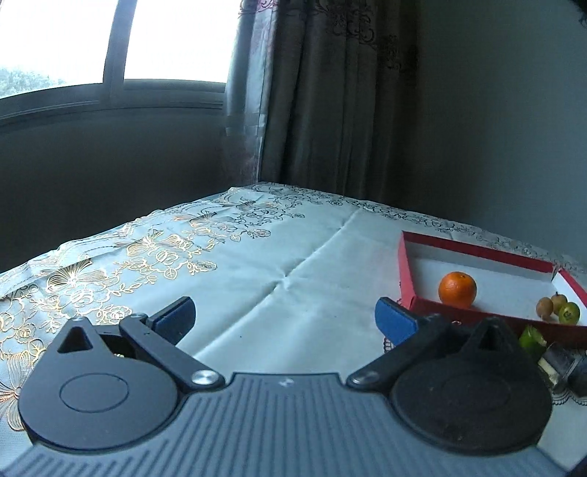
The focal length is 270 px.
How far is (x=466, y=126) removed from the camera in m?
0.956

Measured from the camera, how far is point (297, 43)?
65.1 centimetres

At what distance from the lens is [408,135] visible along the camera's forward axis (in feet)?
3.839

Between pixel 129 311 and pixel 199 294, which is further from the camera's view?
pixel 199 294

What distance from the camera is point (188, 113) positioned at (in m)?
0.737

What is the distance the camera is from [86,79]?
53.9 cm

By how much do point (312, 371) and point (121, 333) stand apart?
138mm

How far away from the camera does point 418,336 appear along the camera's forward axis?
0.259 ft

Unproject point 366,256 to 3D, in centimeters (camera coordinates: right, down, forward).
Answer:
(10.8, 3.1, 35.7)

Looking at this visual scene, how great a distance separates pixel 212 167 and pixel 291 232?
0.525 metres

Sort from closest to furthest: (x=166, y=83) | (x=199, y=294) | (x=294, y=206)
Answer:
(x=199, y=294)
(x=294, y=206)
(x=166, y=83)

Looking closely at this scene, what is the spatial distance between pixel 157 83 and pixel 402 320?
84.3cm

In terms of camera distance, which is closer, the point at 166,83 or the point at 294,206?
the point at 294,206

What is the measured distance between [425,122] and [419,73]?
259 mm

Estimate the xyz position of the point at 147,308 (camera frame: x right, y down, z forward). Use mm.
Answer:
(-124, 68, 217)

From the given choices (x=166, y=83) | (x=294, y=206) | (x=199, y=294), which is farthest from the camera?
(x=166, y=83)

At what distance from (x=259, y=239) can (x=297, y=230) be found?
0.236 feet

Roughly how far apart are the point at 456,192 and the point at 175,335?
128.2 cm

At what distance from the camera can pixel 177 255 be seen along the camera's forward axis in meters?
0.312

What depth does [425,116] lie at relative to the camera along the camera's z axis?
3.615 feet

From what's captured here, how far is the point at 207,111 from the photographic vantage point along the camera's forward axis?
2.516ft

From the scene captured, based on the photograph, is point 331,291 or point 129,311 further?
point 331,291

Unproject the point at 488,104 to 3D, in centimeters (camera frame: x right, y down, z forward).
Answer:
(87.5, -55.6, 84.5)
